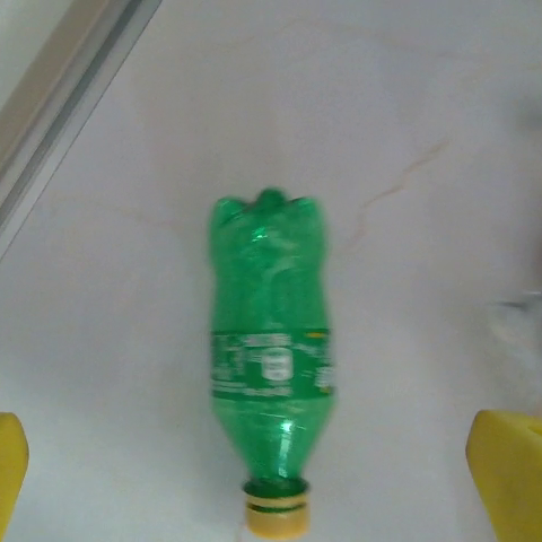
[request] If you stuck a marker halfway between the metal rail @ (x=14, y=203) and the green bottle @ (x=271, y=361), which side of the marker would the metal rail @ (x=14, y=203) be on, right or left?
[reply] Left
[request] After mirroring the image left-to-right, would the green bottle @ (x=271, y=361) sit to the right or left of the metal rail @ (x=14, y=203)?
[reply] Left
